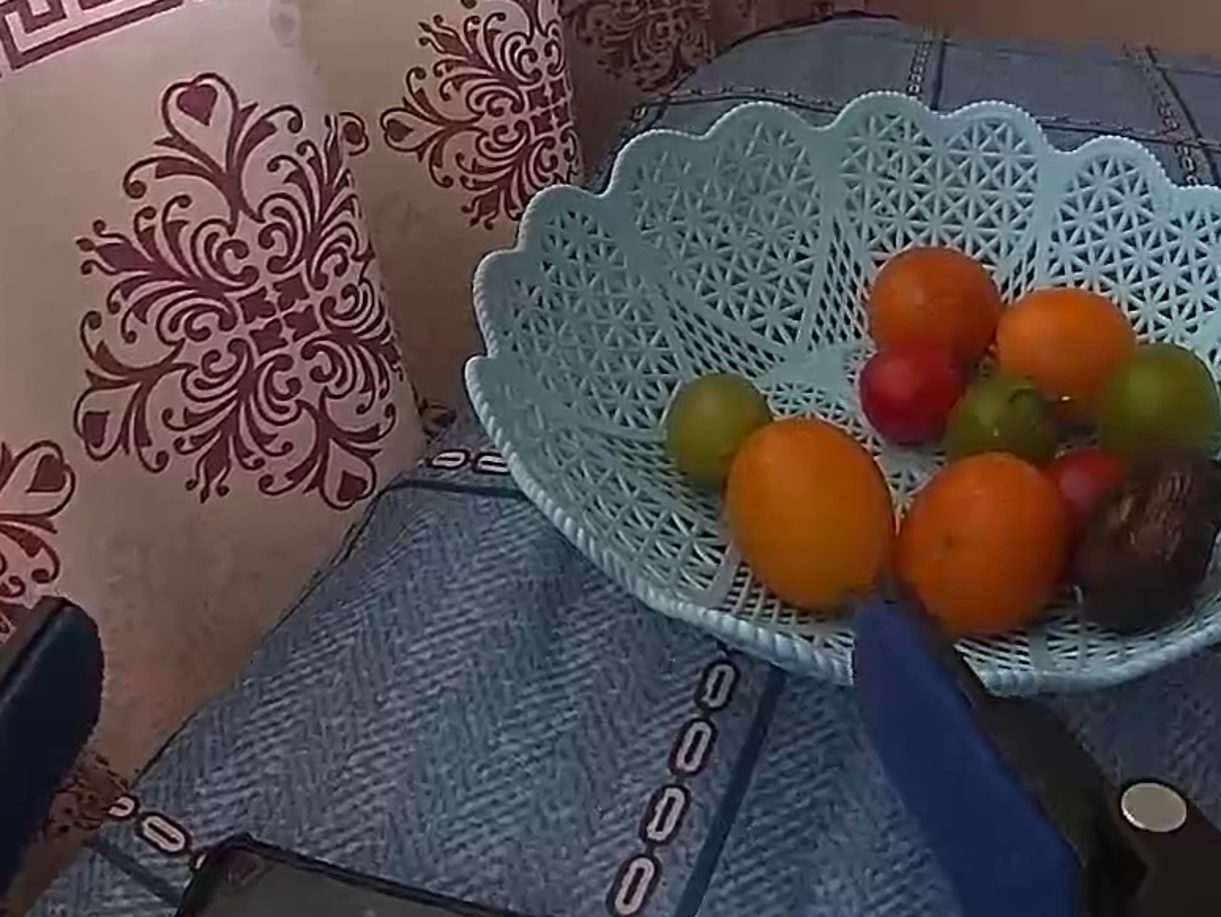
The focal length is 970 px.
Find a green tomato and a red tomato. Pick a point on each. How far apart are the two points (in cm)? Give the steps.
Green tomato: at (712, 412), depth ≈ 22.5 cm
Red tomato: at (914, 384), depth ≈ 22.3 cm
Difference across the image ≈ 5.3 cm
Depth difference = 22.5 - 22.3 = 0.2 cm
Distance = sqrt(difference across the image^2 + depth difference^2) = sqrt(5.3^2 + 0.2^2) = 5.3 cm
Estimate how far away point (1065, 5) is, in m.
0.927
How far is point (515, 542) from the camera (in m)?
0.238
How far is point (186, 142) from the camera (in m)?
0.248
